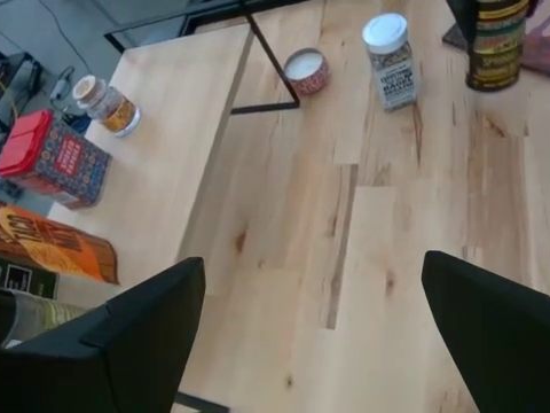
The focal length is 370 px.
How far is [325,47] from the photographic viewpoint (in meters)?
0.559

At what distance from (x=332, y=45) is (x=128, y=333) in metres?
0.568

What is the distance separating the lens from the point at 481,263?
35.0 centimetres

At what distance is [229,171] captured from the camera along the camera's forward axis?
53.0 cm

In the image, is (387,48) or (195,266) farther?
(387,48)

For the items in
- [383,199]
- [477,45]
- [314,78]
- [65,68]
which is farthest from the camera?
[65,68]

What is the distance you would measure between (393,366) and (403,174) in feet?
0.673

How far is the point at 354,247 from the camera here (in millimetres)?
409

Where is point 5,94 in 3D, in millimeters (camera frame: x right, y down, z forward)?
(-1729, -715, 2391)

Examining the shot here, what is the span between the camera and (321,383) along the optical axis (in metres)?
0.362

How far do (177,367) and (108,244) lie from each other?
287 mm

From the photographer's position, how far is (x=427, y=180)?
0.407m

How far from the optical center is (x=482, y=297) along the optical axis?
0.079 meters

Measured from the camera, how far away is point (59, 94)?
91.82 inches

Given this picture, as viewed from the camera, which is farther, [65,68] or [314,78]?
[65,68]

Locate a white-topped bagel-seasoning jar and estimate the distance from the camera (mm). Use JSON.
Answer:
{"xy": [387, 57], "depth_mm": 390}

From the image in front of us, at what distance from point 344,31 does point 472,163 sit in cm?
29.2

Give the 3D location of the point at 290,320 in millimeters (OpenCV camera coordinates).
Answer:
(17, 124, 403)
